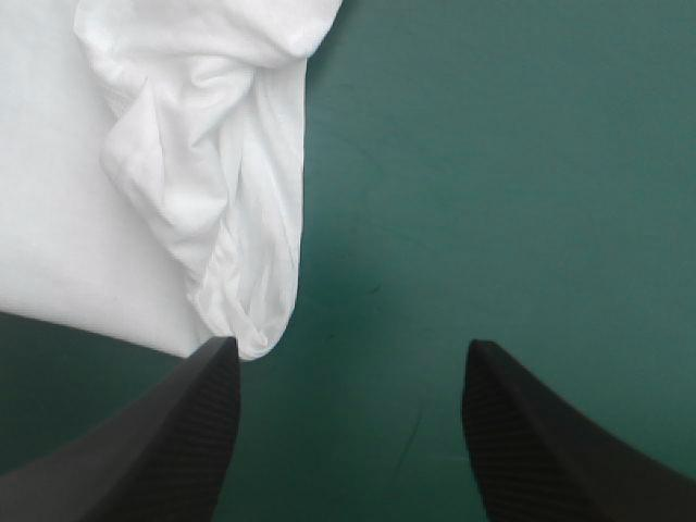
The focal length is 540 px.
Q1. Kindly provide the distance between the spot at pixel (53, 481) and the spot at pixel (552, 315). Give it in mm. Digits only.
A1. 248

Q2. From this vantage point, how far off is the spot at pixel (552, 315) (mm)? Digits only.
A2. 272

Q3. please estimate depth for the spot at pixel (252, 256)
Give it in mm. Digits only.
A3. 255

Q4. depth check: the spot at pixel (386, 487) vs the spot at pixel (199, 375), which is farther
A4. spot at pixel (386, 487)

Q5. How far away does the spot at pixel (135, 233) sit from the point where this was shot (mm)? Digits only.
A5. 252

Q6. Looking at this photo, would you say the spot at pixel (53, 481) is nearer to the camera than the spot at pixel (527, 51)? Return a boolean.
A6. True

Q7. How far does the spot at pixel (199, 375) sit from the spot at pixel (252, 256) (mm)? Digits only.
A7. 159

